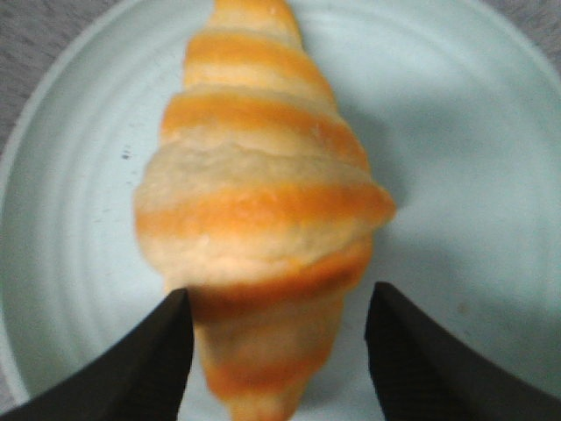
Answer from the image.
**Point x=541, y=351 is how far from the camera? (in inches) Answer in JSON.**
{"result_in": 6}

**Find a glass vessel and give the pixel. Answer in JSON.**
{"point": null}

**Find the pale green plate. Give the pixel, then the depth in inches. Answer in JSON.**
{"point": [465, 158], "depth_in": 7}

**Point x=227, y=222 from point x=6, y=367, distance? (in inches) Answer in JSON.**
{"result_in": 3}

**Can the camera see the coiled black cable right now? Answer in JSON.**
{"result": false}

